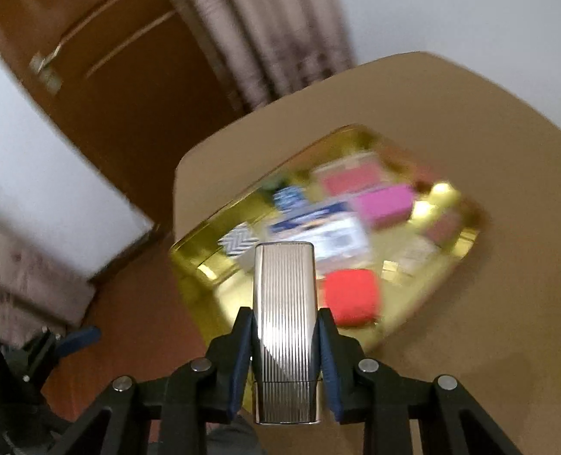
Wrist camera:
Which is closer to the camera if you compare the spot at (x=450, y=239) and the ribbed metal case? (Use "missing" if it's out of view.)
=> The ribbed metal case.
